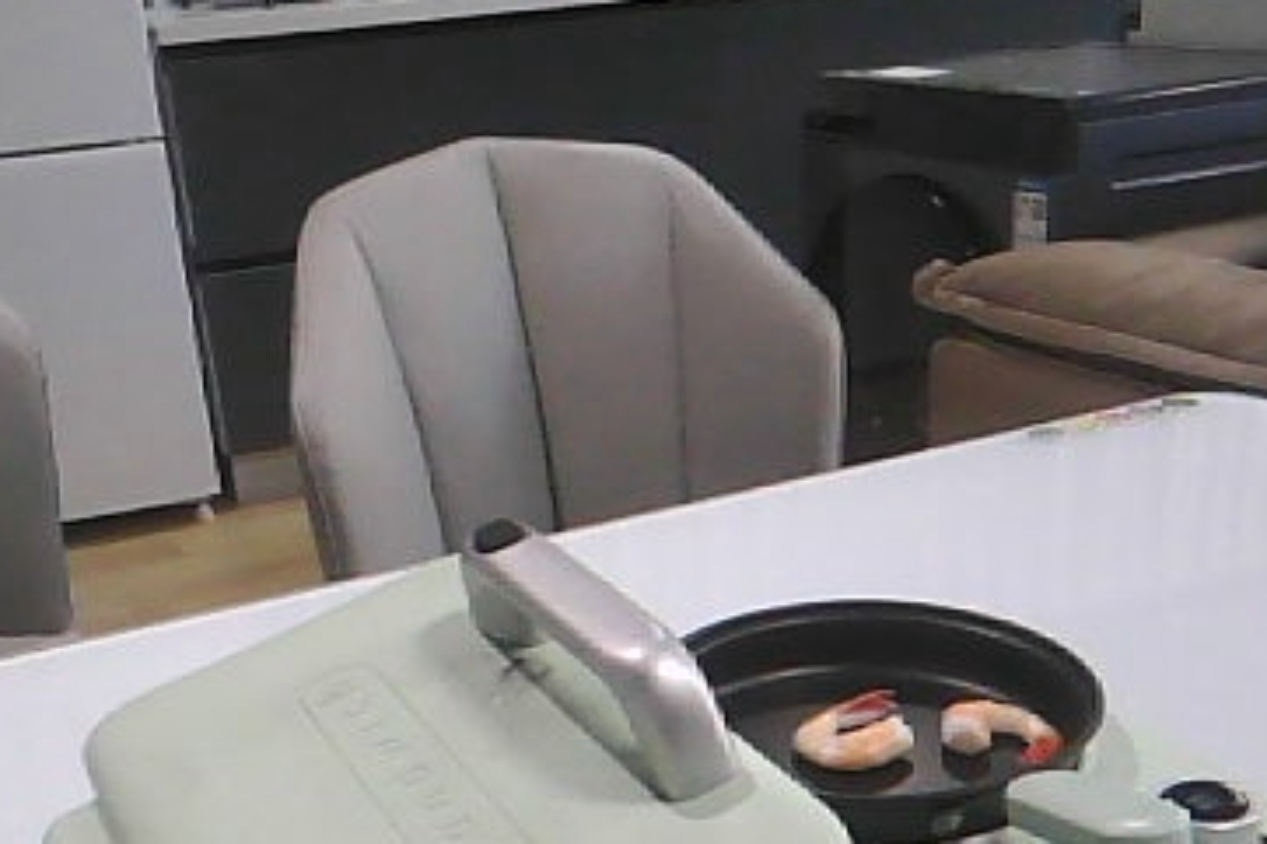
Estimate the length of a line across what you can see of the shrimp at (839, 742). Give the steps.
Physical size ≈ 3.9 cm
Edge pixels: (802, 757), (900, 718)
Size in the image = sqrt((900 - 802)^2 + (757 - 718)^2) = 105 px
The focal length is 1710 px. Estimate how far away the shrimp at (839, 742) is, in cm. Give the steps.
Distance = focal length * physical size / size in the image = 1710 * 3.9 / 105 = 63.5 cm
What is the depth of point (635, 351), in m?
1.500
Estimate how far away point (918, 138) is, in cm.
234.6
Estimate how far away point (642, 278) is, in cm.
149.3
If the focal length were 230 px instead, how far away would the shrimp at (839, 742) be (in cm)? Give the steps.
Distance = focal length * physical size / size in the image = 230 * 3.9 / 105 = 8.5 cm
